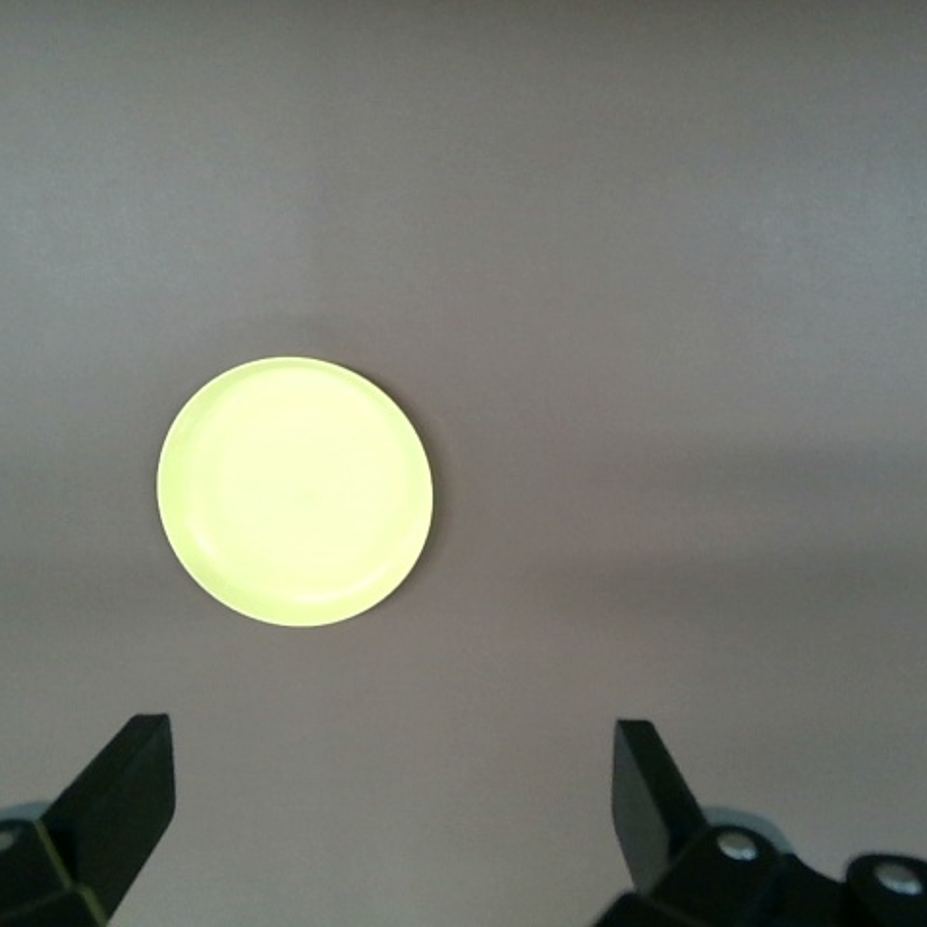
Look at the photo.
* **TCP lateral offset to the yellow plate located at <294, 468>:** left 3.7 inches
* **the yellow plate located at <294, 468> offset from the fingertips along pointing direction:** 13.9 inches
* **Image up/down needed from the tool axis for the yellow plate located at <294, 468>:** up
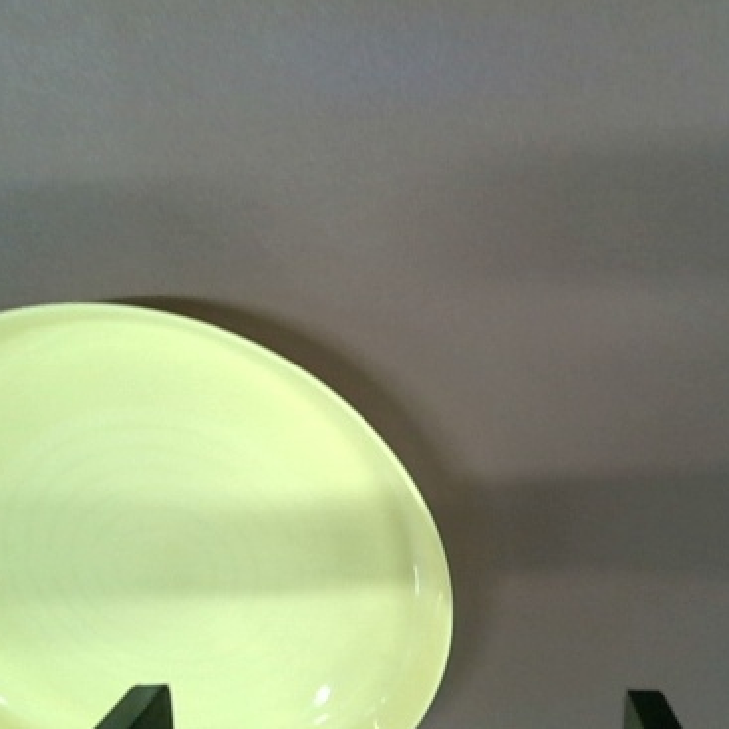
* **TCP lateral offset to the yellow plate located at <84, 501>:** left 4.0 inches
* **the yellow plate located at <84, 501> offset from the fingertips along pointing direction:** 2.9 inches
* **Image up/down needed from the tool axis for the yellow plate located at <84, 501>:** up
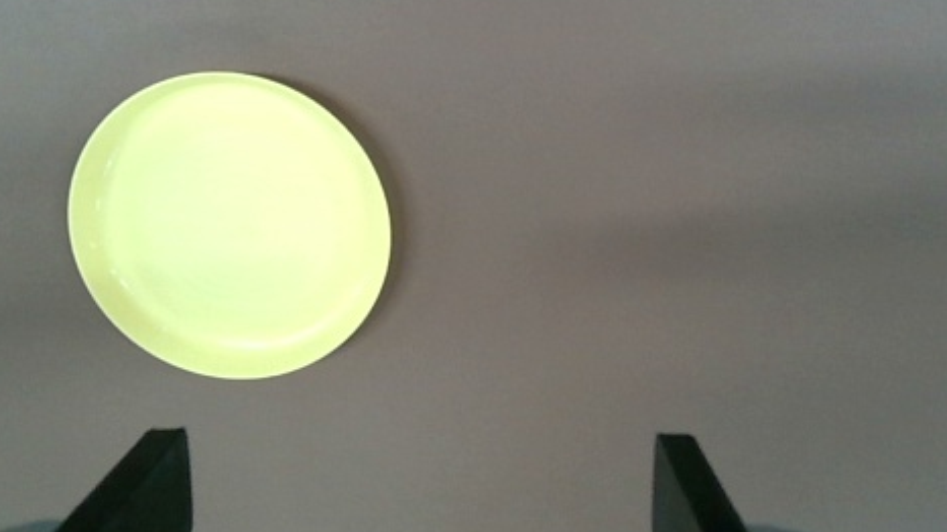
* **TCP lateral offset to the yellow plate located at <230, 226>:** left 5.3 inches
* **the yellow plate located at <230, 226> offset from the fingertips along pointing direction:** 11.9 inches
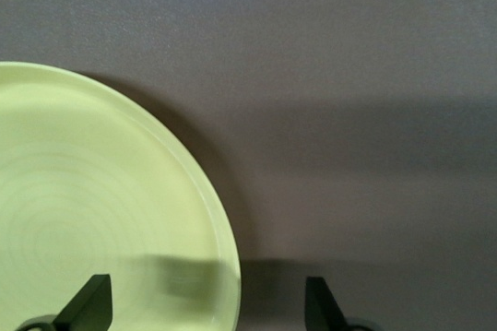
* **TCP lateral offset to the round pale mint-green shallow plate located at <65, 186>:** left 2.8 inches
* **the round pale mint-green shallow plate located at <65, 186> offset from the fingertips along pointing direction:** 0.5 inches
